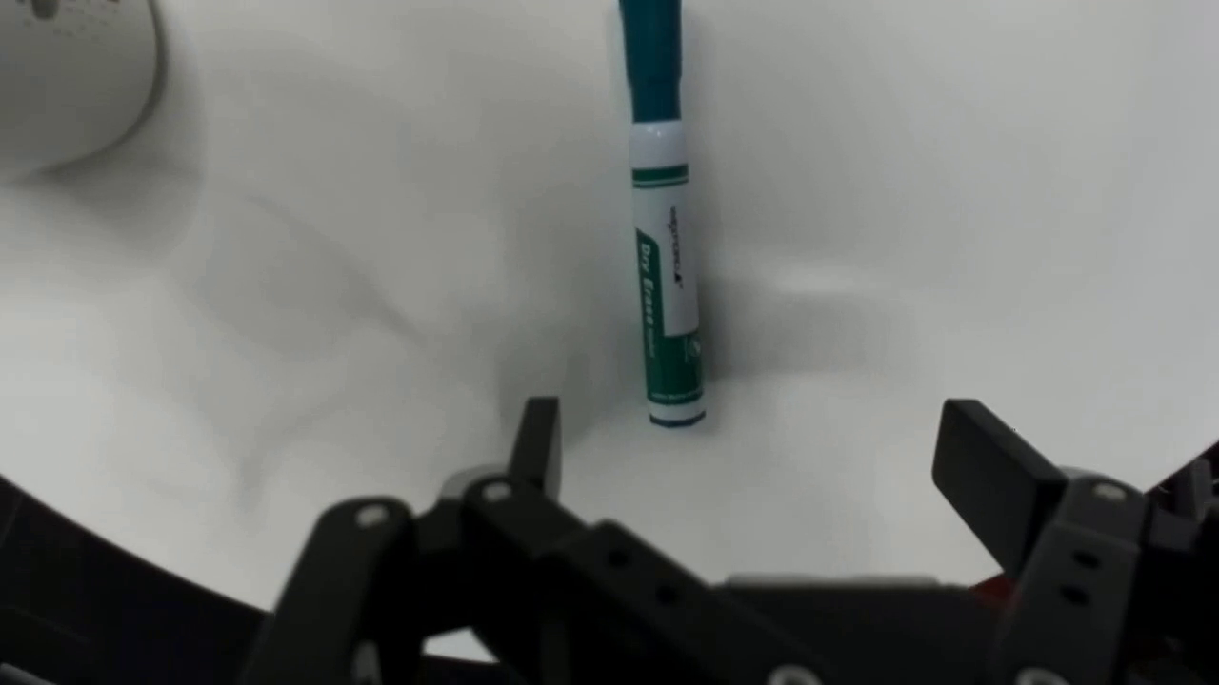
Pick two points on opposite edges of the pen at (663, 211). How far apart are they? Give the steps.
True size ≈ 1.9 cm
Edges: (633, 214), (693, 210)
Size in pixels = √((693 − 633)² + (214 − 210)²) = 60 px
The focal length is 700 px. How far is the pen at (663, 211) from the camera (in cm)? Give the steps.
Depth = focal length × true size ÷ size in pixels = 700 × 1.9 ÷ 60 = 22.2 cm
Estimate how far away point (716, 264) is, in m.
0.23
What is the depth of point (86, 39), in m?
0.17
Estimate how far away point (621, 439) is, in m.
0.26
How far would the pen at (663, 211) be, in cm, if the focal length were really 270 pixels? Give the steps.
Depth = focal length × true size ÷ size in pixels = 270 × 1.9 ÷ 60 = 8.6 cm
